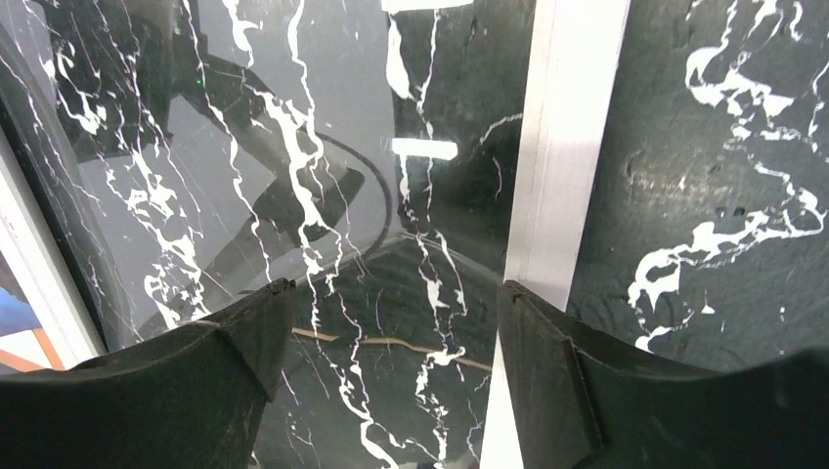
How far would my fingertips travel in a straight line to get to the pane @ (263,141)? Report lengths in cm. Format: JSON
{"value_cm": 9.7}

